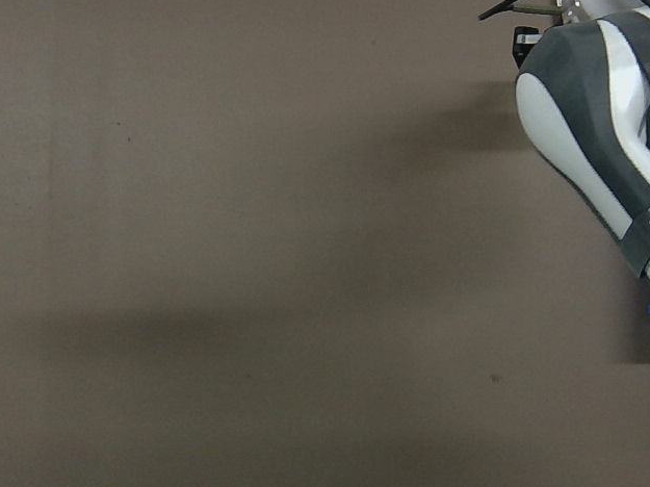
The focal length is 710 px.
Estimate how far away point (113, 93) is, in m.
0.868
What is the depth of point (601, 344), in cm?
84.2
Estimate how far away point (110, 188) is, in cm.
85.4
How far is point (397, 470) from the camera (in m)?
0.824
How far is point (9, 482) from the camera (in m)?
0.813
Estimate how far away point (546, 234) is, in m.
0.849
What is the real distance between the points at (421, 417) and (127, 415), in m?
0.343
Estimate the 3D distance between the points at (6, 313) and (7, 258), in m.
0.065
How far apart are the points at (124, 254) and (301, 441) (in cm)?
30.4
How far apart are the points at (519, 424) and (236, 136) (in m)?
0.478
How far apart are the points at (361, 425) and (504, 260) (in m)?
0.257
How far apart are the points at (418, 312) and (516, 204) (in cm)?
17.4
